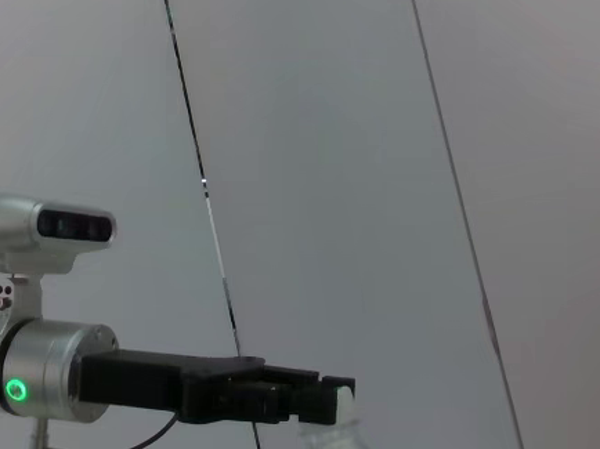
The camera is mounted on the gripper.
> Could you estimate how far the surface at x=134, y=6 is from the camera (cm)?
The surface at x=134, y=6 sits about 104.8 cm away.
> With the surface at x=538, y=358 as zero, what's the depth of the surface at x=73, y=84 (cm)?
The surface at x=73, y=84 is farther by 29.3 cm.
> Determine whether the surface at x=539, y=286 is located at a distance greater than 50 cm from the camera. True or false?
True
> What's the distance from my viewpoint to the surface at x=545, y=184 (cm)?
Roughly 66.6 cm from the viewpoint.
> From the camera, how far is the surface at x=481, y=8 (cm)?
Close to 69.7 cm.
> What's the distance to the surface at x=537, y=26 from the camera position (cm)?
That's 65.6 cm.
